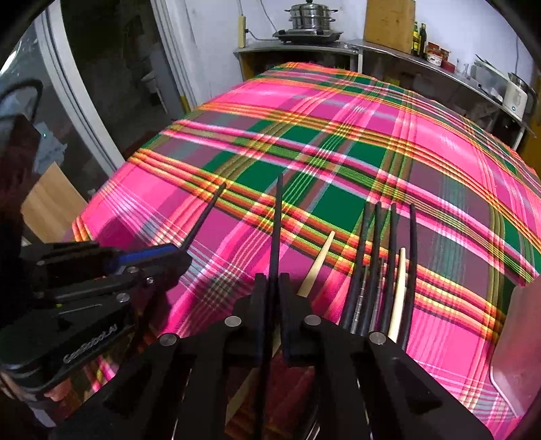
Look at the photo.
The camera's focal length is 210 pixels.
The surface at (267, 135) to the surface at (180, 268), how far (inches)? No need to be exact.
6
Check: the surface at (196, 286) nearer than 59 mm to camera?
No.
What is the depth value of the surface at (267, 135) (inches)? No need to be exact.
8
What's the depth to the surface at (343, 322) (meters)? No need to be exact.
0.10
